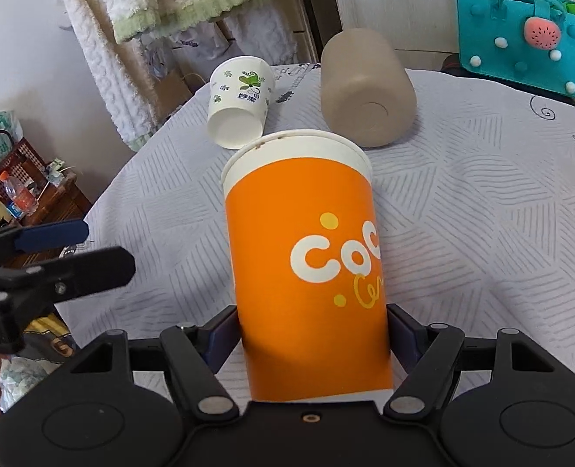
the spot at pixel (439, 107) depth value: 27cm
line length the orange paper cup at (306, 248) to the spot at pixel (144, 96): 91cm
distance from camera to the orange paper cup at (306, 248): 12cm
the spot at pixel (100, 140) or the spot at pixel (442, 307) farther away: the spot at pixel (100, 140)
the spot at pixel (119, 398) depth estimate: 5cm
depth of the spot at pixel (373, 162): 25cm
